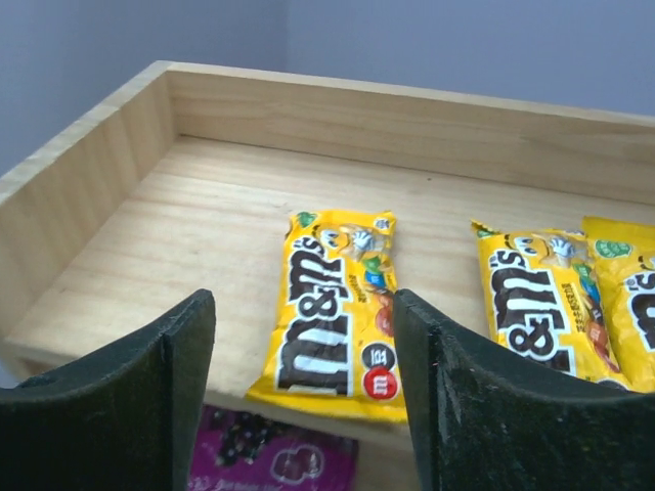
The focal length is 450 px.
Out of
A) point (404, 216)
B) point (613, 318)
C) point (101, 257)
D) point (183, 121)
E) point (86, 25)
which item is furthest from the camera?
point (86, 25)

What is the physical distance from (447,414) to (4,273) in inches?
7.54

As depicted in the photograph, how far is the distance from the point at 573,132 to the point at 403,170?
100mm

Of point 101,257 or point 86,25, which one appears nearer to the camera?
point 101,257

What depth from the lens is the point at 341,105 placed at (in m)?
0.28

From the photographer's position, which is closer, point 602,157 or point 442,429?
point 442,429

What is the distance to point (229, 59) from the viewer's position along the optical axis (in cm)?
60.1

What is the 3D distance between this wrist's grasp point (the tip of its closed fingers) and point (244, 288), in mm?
76

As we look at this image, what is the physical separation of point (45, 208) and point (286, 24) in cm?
54.4

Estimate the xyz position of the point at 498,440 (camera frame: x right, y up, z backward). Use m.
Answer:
(0.026, -0.030, -0.069)

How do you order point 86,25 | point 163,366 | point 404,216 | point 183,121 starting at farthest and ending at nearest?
point 86,25 → point 183,121 → point 404,216 → point 163,366

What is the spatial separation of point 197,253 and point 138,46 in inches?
14.98

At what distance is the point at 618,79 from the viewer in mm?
549

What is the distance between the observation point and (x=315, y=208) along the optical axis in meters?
0.27

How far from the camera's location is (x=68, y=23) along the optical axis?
1.429 ft

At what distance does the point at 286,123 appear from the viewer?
299mm

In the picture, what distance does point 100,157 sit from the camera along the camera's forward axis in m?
0.24

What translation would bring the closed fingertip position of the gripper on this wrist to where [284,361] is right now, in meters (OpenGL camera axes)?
(-0.008, -0.024, -0.011)

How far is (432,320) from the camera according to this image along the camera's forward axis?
0.11m

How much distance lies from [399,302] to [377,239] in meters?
0.09

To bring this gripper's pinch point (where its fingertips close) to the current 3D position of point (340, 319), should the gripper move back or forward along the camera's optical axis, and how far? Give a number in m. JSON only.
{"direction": "forward", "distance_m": 0.024}

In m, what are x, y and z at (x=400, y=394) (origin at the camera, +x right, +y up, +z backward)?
(0.026, -0.053, -0.157)

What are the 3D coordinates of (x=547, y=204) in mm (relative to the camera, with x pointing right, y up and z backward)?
(134, 25, -278)

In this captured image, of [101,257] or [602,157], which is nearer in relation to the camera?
[101,257]

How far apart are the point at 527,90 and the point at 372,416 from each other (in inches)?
22.14

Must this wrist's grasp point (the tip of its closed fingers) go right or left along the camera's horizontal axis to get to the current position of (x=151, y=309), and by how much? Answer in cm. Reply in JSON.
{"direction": "left", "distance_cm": 7.5}

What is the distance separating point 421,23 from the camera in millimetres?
588
